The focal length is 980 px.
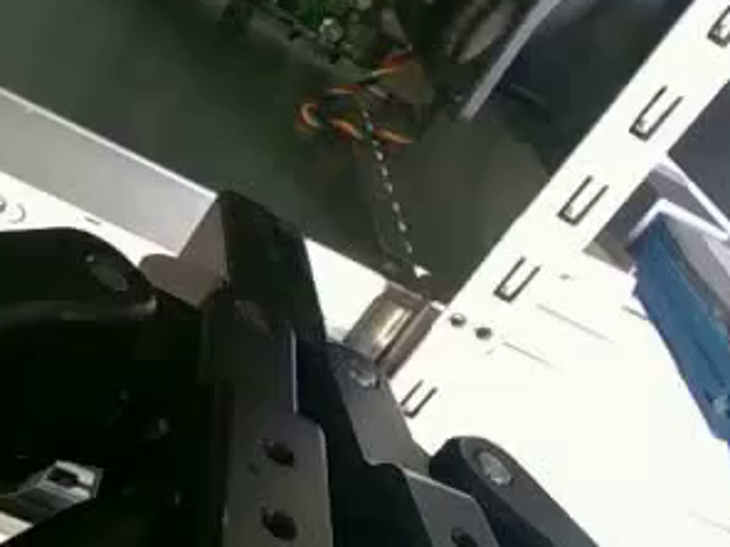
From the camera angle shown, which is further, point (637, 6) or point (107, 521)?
point (637, 6)

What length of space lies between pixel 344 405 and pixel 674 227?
296 millimetres

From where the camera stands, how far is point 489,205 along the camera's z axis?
231mm

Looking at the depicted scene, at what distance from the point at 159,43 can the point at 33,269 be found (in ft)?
0.63

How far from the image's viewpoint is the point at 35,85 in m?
0.21

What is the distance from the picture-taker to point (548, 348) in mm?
448

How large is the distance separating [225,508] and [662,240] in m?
0.31

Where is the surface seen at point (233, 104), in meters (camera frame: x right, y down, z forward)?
(-0.037, -0.048, 0.273)

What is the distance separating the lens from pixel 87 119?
210 mm

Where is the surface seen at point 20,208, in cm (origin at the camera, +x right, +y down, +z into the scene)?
(-7.8, -1.5, 21.3)

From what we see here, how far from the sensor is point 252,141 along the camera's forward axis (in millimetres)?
257

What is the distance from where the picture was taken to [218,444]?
8.7 centimetres

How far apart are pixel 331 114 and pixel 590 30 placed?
104 millimetres

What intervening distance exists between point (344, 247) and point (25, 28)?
0.312 ft

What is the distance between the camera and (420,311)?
0.23m

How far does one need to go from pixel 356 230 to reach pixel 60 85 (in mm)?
81

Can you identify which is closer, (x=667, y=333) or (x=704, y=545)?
(x=667, y=333)

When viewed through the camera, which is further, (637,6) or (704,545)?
(704,545)

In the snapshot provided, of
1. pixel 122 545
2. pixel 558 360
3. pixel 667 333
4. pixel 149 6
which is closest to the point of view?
pixel 122 545

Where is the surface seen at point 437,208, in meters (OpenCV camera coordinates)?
(0.018, -0.017, 0.262)

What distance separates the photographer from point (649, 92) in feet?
0.66

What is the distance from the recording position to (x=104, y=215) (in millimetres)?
216

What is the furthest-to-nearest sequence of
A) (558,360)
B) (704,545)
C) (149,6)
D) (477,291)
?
(704,545) > (558,360) > (149,6) > (477,291)
